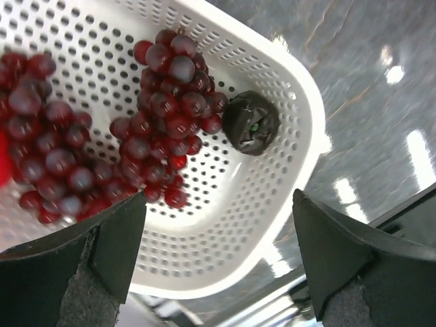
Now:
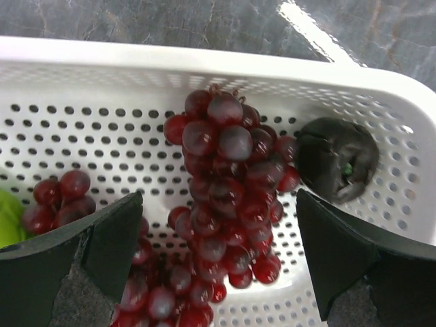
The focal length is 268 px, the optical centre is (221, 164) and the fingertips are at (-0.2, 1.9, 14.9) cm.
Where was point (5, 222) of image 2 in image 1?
out of view
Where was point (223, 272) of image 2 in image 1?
[140, 179]
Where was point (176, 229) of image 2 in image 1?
[115, 130]
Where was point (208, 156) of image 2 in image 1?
[160, 77]
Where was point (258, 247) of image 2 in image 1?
[173, 166]
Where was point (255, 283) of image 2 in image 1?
[162, 205]
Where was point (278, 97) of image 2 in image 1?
[226, 64]
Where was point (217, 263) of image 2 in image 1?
[138, 165]
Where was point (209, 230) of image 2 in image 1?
[141, 129]
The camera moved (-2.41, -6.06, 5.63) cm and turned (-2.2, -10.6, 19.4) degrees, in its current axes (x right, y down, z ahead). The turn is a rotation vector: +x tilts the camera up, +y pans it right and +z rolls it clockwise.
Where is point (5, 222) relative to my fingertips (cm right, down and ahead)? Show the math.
Match in image 1: out of view, so can't triangulate
Depth by eye ~ 17.2 cm
Right of the camera ~ -14.1 cm
Down from the camera ~ 3.8 cm
Offset = (right, down, depth) - fingertips = (-14.1, 3.8, 17.2) - (-0.2, 1.9, 14.9) = (-13.9, 1.9, 2.3) cm
If I closed now, would that point be between the fingertips? no
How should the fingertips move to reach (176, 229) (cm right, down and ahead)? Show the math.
Match in image 1: (115, 130)
Lens distortion: small
Corrected for the turn = (115, 130) rotated by (2.2, 10.6, -19.4) degrees = (161, 149)
Disparity in y = 149 - 229 = -80 px
Pixels from centre = 149 - 164 = -15 px
Depth = (focal length * move down - pixels from centre * move ahead) / disparity = (268 * (-6.06) - (-15) * 5.63) / (-80) = (-1624.08 - (-84.45)) / (-80) = -1539.63 / (-80) = 19.2 cm
Right of the camera = (x - centre x) * depth / focal length = (176 - 221) * 19.2 / 268 = -3.2 cm
Down from the camera = (y - centre y) * depth / focal length = (229 - 164) * 19.2 / 268 = 4.7 cm
Offset = (right, down, depth) - fingertips = (-3.2, 4.7, 19.2) - (-0.2, 1.9, 14.9) = (-3.0, 2.8, 4.3) cm
If I closed now, would that point be between the fingertips? no
